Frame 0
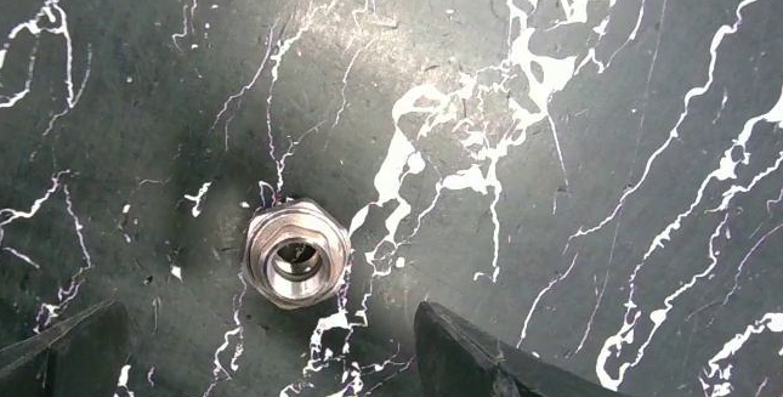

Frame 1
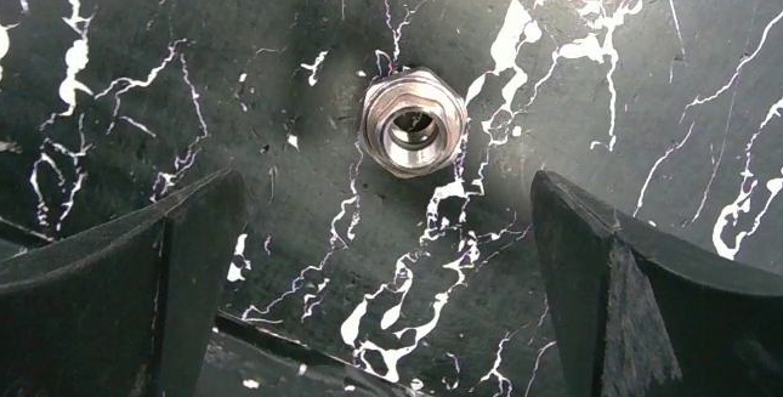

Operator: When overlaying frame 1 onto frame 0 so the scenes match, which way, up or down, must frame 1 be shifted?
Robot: down
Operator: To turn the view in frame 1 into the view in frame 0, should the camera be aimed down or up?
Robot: up
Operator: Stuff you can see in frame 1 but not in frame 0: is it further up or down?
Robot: down
